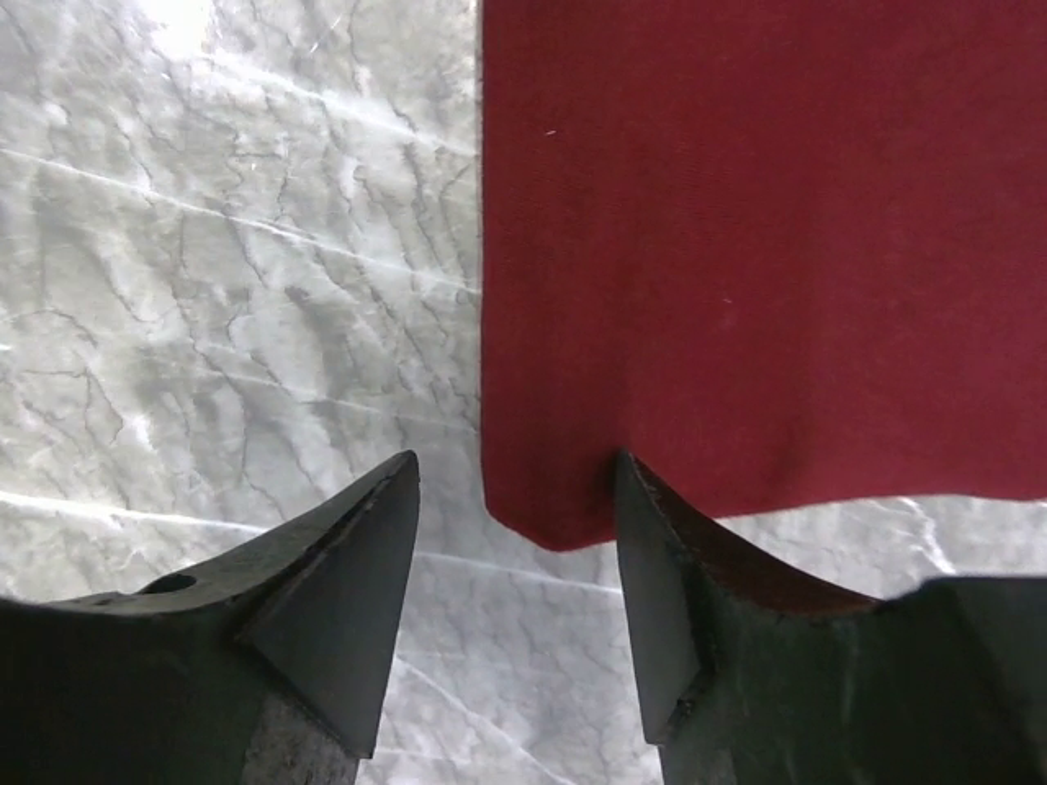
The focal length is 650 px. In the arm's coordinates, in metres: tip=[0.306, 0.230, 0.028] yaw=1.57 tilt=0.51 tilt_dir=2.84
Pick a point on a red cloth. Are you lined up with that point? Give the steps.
Red cloth: pixel (764, 211)
Where the gripper would land: (507, 445)
Error right in the picture ~ 0.060 m
Error up in the picture ~ 0.055 m
Picture right, in the arm's axes = (cos(yaw), sin(yaw)) = (cos(1.57), sin(1.57)) = (0.001, 1.000)
Picture up, in the arm's axes = (-sin(yaw), cos(yaw)) = (-1.000, 0.001)
Move = error right * picture right + error up * picture up = 0.060 * (0.001, 1.000) + 0.055 * (-1.000, 0.001) = (-0.055, 0.060) m
Target = tip + move = (0.306, 0.230) + (-0.055, 0.060) = (0.251, 0.290) m
Length of the move = sqrt((-0.055)**2 + 0.060**2) = 0.081 m
Lined up (within 0.02 m)? 0.081 >= 0.02, so no
